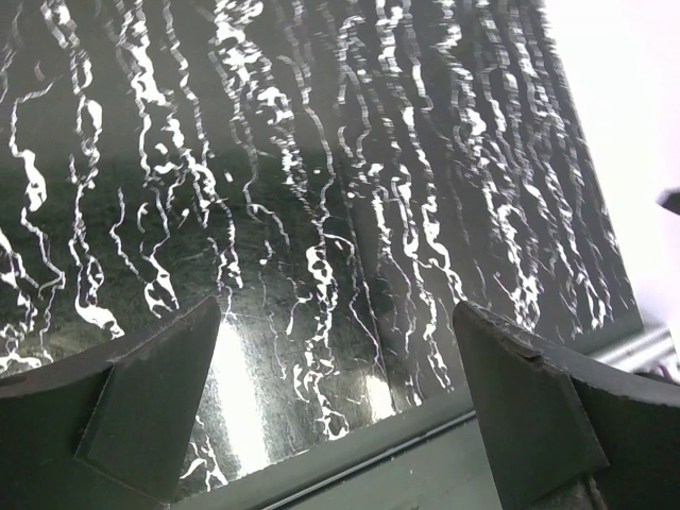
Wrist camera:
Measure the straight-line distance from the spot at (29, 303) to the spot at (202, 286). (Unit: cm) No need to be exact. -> 14 centimetres.
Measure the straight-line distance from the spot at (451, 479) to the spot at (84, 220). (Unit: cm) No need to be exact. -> 47 centimetres.
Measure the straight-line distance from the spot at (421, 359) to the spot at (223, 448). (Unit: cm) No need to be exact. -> 24 centimetres.
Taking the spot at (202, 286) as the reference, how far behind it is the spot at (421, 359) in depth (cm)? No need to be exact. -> 9 centimetres.
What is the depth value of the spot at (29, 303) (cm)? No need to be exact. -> 34 centimetres.
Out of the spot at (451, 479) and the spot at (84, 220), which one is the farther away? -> The spot at (451, 479).
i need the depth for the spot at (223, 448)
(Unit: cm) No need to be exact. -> 38 centimetres.
